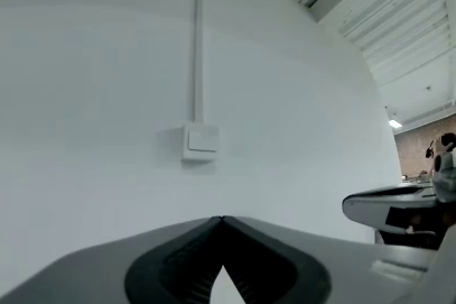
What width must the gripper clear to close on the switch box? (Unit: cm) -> 8.2 centimetres.
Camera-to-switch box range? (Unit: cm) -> 37.2 centimetres.
